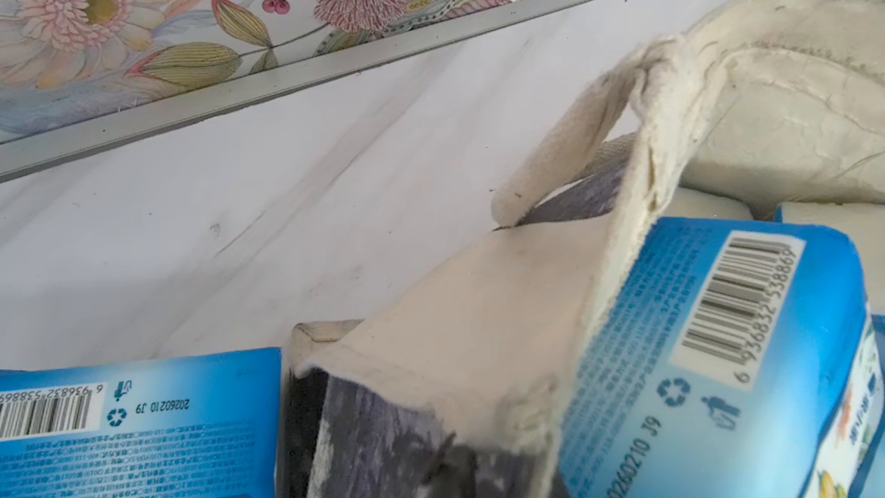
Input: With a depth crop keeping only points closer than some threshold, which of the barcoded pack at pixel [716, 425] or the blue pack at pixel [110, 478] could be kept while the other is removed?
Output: The barcoded pack
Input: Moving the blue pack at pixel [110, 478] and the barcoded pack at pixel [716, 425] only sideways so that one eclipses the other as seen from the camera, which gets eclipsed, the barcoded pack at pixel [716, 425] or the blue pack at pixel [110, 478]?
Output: The blue pack
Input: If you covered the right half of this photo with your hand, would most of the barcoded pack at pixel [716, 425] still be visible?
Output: No
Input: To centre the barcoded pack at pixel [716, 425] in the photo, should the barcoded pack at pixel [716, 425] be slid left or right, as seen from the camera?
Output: Left
